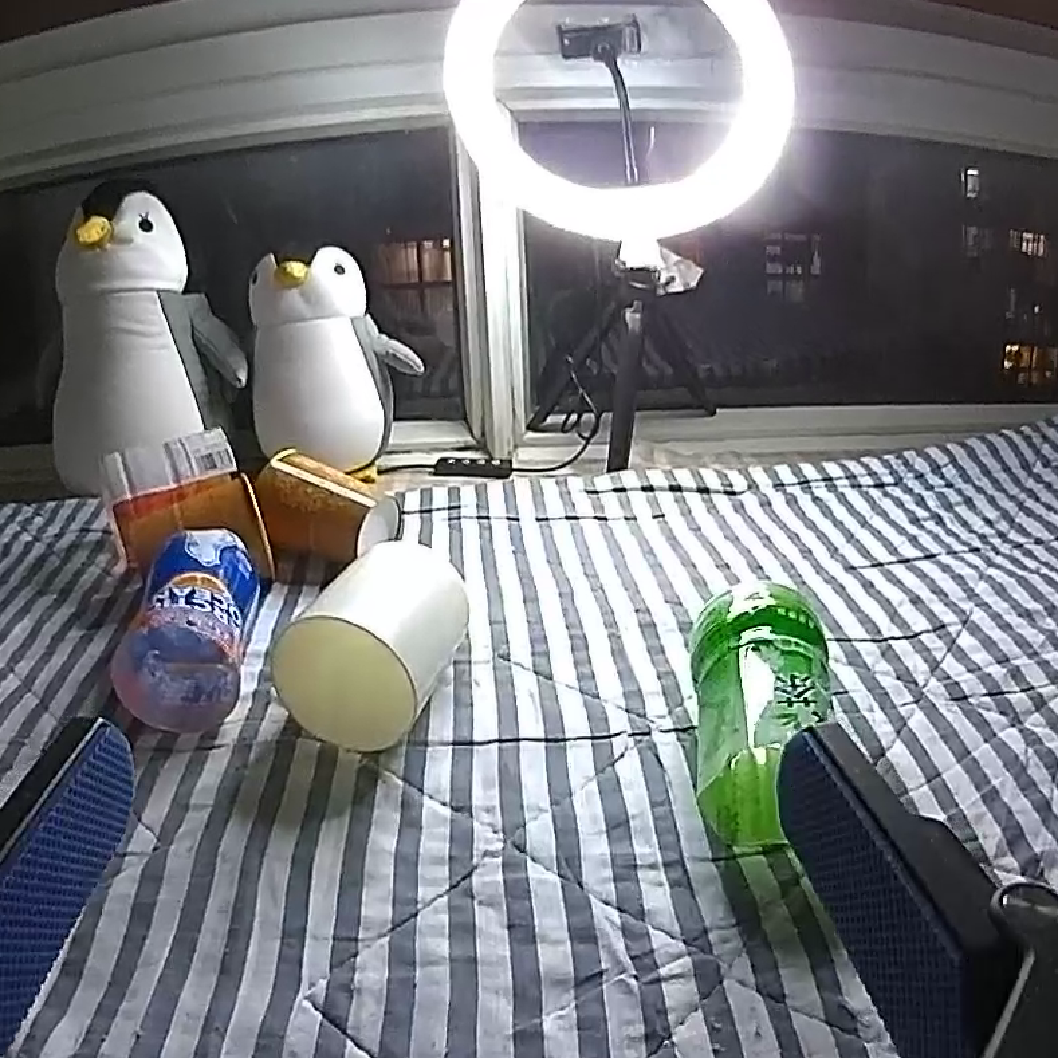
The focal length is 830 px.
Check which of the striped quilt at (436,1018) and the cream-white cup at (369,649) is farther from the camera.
The cream-white cup.
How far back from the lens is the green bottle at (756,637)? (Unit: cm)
Around 32.9 centimeters.
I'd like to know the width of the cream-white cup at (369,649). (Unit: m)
Around 0.065 meters.
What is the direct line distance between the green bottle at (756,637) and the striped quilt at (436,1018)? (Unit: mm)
Around 199 millimeters.
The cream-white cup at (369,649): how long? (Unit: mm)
Around 107 millimeters.
